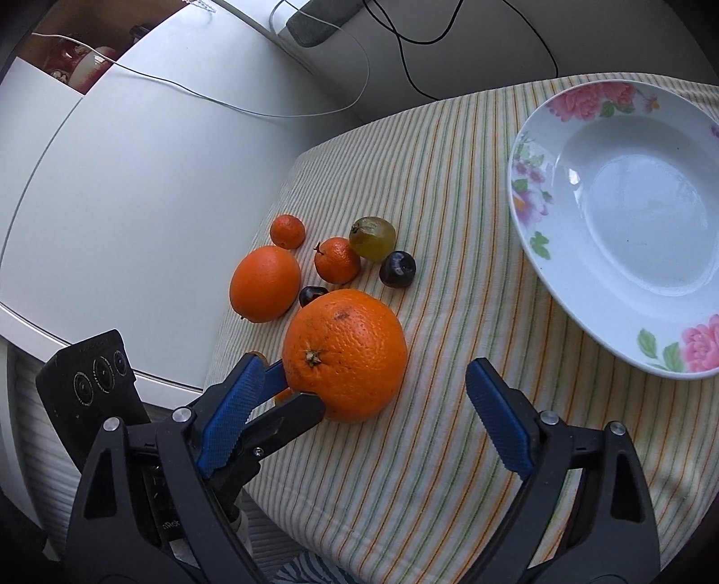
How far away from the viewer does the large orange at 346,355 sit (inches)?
roughly 5.4 inches

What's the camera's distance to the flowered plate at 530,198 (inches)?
roughly 5.0 inches

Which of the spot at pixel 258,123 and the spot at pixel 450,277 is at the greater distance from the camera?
the spot at pixel 258,123

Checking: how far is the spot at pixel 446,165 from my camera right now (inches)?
roughly 8.2 inches

